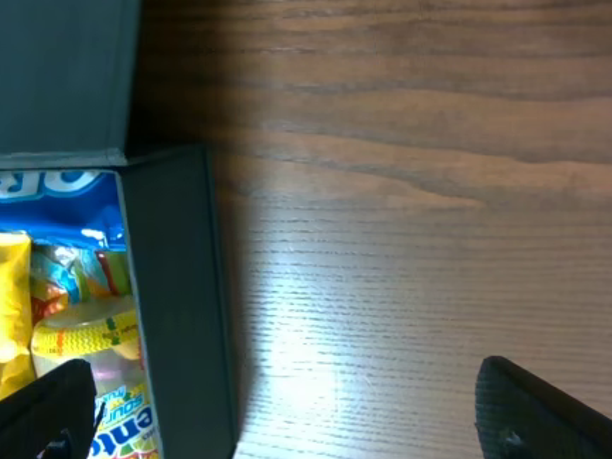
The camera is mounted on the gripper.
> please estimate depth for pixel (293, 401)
0.258 m.
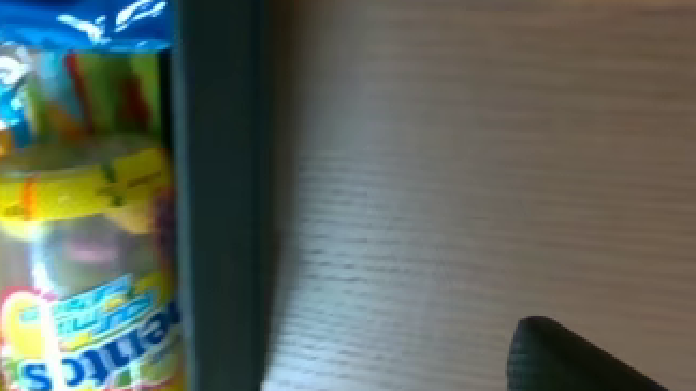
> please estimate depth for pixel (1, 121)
0.211 m.
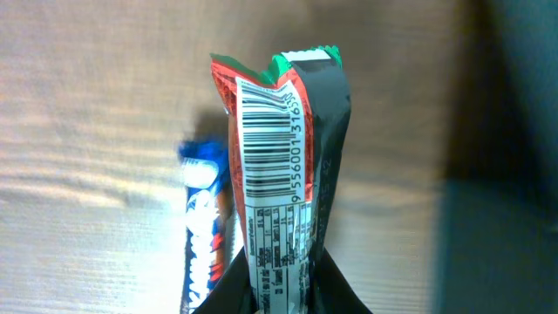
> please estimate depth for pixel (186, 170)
0.141 m.
